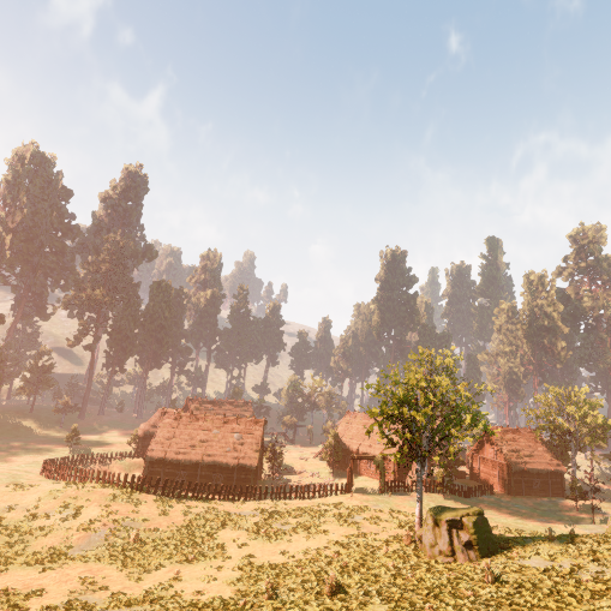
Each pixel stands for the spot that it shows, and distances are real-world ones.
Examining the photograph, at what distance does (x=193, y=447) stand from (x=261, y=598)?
98.1 feet

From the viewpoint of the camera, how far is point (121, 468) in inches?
1886

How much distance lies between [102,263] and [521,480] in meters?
79.4

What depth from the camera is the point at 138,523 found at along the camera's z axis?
86.4ft

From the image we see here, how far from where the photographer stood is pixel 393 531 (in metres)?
27.8

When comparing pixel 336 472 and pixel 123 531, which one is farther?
pixel 336 472

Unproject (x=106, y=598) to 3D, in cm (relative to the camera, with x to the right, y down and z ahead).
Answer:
(-888, 1307, 1772)

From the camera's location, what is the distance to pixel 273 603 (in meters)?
16.3

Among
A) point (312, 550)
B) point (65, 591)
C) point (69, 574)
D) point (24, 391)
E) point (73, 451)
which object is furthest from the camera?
point (24, 391)

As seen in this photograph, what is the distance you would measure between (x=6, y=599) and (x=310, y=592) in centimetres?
1279

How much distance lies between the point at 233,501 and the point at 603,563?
2712 cm

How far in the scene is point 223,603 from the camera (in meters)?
16.7

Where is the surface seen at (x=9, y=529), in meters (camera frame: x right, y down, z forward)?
(-17.75, 13.45, 23.77)

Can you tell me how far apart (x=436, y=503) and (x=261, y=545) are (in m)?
20.8

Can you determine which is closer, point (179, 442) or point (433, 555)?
point (433, 555)

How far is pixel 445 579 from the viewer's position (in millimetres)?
17066

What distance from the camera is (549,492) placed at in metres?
49.8

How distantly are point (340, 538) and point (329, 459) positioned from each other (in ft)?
109

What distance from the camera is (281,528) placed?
27.8 m

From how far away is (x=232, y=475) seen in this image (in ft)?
142

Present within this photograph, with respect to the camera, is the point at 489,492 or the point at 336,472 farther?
the point at 336,472

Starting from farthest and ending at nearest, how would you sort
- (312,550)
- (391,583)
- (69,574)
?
1. (312,550)
2. (69,574)
3. (391,583)

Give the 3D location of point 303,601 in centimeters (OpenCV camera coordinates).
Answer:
(-8, 1215, 1612)
